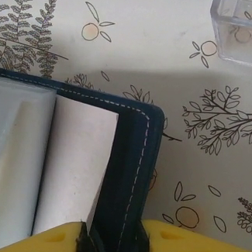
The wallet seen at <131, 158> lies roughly 1.0 in from the fingertips.
